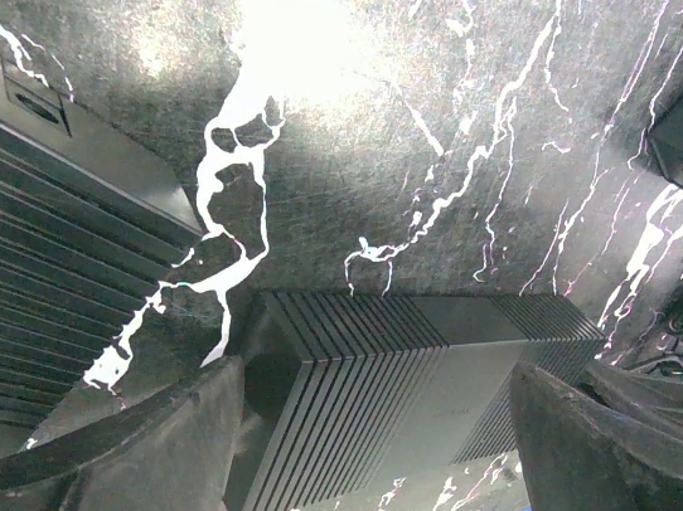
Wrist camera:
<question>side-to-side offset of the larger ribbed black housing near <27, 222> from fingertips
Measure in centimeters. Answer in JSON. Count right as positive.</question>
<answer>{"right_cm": -4.9}</answer>
